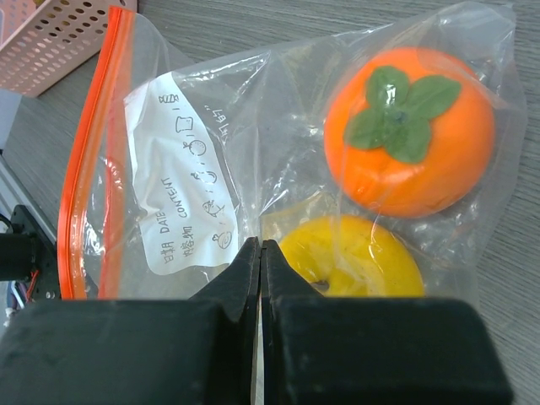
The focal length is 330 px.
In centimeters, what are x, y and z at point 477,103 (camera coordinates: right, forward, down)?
(9.7, 15.0, -4.7)

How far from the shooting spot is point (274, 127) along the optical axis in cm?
25.8

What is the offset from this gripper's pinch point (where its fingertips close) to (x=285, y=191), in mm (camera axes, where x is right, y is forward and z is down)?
(17, 94, -28)

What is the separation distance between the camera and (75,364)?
0.100ft

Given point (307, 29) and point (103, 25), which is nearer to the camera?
point (307, 29)

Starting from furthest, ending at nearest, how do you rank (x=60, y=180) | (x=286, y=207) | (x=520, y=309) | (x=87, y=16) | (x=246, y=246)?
(x=60, y=180) > (x=87, y=16) > (x=286, y=207) > (x=520, y=309) > (x=246, y=246)

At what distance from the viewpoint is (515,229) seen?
172mm

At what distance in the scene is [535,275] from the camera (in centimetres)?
16.5

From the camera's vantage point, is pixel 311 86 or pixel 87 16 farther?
pixel 87 16

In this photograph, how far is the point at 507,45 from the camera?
18.3cm

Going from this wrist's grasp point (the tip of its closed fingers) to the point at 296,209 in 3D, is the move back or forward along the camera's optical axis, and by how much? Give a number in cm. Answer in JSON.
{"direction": "forward", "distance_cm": 8.7}

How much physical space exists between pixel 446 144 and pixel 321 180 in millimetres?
95

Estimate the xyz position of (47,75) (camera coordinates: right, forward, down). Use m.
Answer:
(-0.309, 0.466, -0.186)

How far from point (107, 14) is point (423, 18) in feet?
1.099

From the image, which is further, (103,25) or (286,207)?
(103,25)

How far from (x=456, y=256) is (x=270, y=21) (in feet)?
0.760

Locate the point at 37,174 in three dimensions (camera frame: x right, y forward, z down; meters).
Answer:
(-0.343, 0.494, -0.048)

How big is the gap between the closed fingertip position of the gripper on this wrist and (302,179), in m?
0.102

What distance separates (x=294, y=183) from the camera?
9.51 inches

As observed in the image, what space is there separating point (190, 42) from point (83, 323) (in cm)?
35.4

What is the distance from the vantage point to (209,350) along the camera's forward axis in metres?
0.035

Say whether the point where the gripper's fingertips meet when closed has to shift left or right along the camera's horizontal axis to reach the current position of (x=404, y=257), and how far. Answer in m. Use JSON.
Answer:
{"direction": "right", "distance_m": 0.074}

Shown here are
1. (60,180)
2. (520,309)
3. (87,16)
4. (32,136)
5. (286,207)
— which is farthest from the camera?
(32,136)

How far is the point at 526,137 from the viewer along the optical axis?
173mm

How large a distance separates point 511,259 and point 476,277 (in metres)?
0.019

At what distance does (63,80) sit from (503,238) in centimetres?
55.9

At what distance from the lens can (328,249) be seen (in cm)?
18.2
